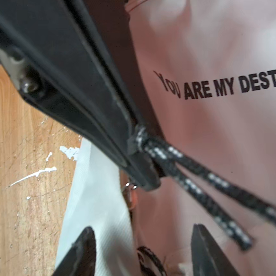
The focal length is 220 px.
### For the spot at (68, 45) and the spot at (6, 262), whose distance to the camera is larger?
spot at (6, 262)

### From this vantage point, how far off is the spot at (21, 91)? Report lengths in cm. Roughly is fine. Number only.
10

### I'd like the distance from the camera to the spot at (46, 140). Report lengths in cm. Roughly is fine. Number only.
27

